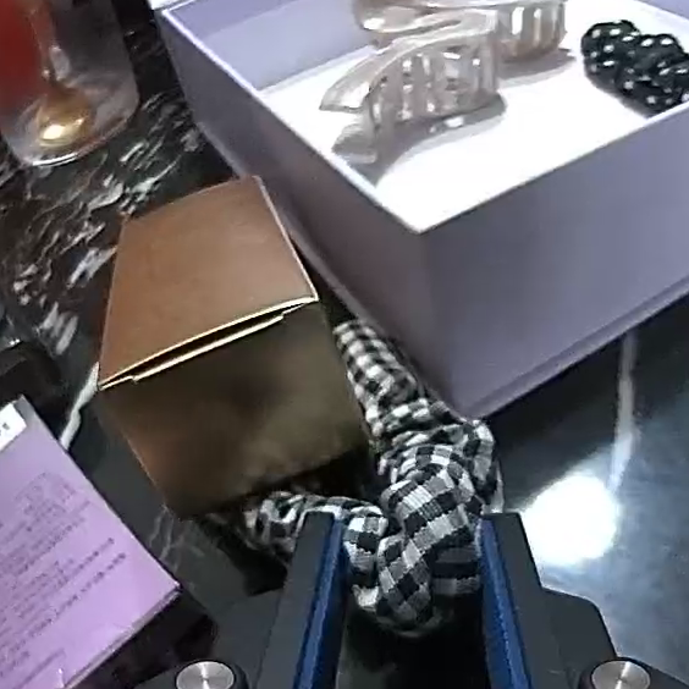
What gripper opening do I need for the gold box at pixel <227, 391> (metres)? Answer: 0.043
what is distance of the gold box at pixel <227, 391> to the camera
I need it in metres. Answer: 0.131
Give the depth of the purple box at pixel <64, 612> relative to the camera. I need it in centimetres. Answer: 13.8
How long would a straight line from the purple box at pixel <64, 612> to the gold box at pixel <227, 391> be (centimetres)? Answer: 6.3
